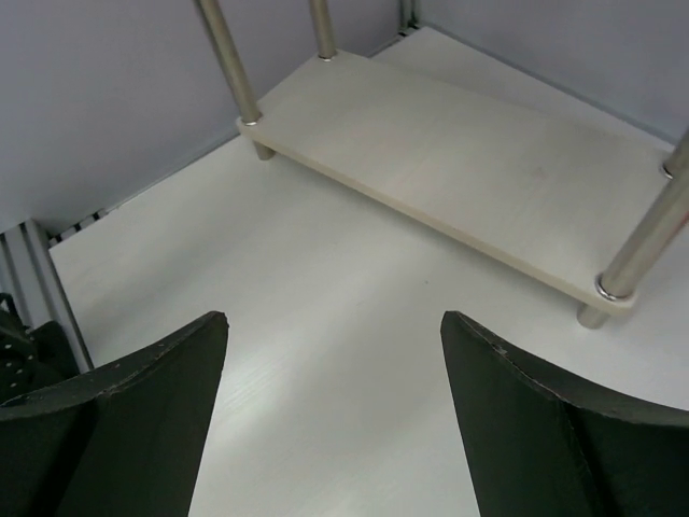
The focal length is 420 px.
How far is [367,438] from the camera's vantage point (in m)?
0.382

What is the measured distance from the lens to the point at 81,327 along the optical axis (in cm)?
49.5

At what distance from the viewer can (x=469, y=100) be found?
0.519 meters

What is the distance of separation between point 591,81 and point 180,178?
0.594m

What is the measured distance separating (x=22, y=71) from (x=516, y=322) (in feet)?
2.092

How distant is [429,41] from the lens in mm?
715

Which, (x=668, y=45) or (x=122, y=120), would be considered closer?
(x=668, y=45)

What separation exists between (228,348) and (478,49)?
0.614 m

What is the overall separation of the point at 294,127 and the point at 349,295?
0.232m

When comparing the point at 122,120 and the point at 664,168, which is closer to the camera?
the point at 664,168

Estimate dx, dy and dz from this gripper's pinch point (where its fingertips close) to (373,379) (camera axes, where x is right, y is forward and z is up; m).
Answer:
(0.032, 0.262, -0.094)

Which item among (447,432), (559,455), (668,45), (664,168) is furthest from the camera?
(668,45)

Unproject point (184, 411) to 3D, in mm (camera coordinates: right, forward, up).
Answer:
(-41, 108, -39)

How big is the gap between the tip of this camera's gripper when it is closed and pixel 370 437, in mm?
273

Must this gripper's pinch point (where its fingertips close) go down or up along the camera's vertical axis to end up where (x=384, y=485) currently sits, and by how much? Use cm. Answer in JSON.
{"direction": "down", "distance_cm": 17.1}

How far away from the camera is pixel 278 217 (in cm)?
54.6

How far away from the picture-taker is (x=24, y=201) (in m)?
0.597

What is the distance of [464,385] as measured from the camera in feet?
0.408

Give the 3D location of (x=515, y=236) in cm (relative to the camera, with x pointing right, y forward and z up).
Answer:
(16.4, 40.3, 2.5)

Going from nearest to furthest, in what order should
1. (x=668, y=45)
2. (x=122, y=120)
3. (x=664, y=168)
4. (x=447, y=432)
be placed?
1. (x=447, y=432)
2. (x=664, y=168)
3. (x=668, y=45)
4. (x=122, y=120)

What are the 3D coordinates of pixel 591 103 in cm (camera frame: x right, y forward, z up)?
(34.9, 58.9, 22.3)

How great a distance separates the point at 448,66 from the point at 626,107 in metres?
0.261

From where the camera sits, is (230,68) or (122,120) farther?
(122,120)

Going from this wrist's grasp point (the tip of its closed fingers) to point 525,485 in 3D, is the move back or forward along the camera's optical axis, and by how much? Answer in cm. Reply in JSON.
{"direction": "back", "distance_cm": 6.5}

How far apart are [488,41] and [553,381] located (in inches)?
28.73

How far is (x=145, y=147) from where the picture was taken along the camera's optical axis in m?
0.652

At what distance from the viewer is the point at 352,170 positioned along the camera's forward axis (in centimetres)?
48.3
